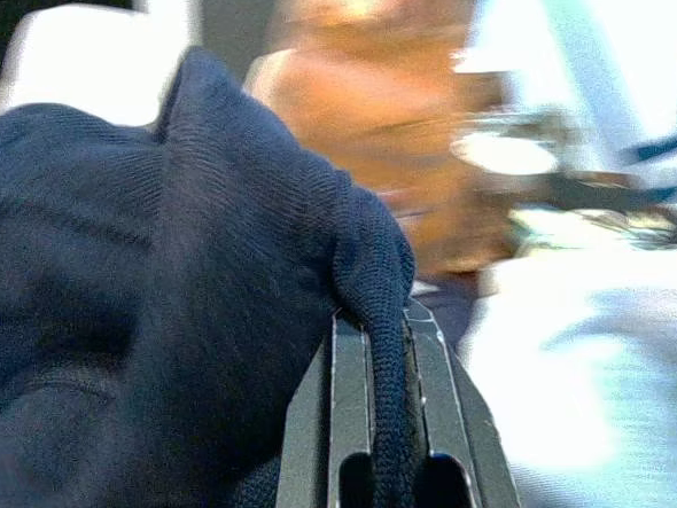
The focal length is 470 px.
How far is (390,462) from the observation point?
0.232ft

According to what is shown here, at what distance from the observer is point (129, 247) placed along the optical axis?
0.090 metres

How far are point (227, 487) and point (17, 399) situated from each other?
0.155ft

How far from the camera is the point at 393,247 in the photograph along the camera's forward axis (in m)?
0.098

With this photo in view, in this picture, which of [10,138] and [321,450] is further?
[10,138]

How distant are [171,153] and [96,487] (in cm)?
6.1

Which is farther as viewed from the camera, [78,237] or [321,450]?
[78,237]

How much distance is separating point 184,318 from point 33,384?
4.0 cm

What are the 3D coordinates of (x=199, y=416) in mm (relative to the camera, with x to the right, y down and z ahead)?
(-23, 27, 79)

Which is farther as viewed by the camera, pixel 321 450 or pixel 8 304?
pixel 8 304

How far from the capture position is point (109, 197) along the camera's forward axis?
0.093 m

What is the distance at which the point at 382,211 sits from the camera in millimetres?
106

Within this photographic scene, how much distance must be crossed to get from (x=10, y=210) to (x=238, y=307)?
5.2cm

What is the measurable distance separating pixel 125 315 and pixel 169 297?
0.045ft

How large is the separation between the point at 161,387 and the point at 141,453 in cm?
1.1

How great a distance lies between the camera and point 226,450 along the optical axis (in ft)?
0.267

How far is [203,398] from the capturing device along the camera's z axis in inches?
3.13

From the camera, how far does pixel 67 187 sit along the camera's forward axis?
9.4 cm

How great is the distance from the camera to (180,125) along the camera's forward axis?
9.5 cm

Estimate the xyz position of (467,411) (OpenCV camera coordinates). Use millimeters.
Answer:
(20, 24, 70)

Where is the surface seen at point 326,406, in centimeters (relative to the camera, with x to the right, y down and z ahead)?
(-0.2, 2.3, 7.1)
